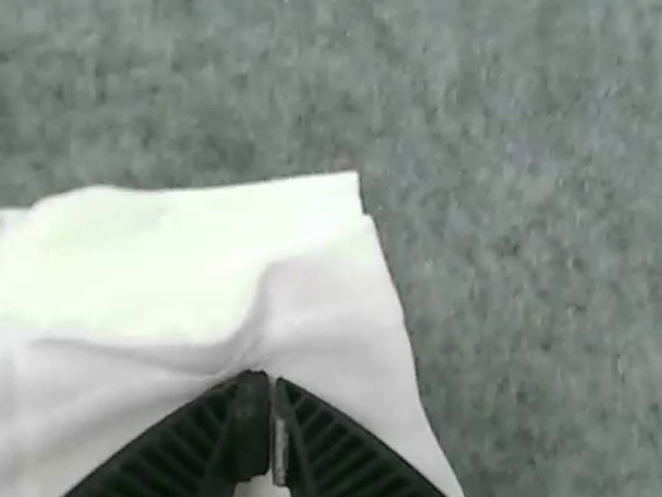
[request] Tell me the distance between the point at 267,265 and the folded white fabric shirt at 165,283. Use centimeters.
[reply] 1.9
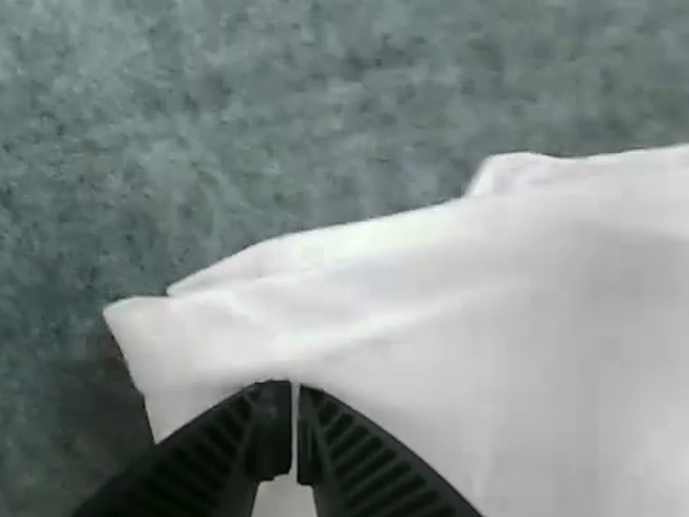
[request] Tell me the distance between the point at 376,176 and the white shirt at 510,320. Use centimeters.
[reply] 4.4
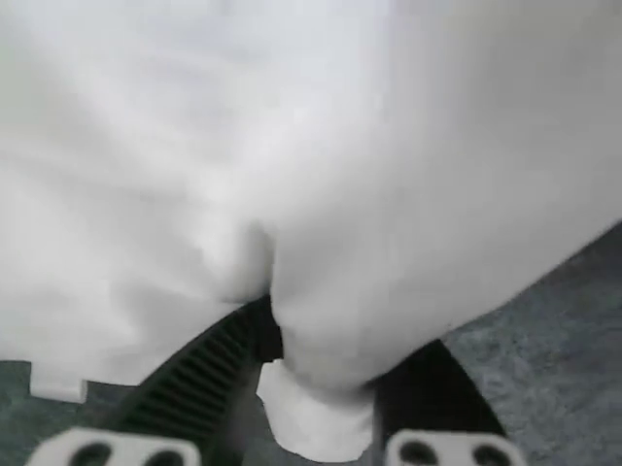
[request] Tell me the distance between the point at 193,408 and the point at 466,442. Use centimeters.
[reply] 5.0
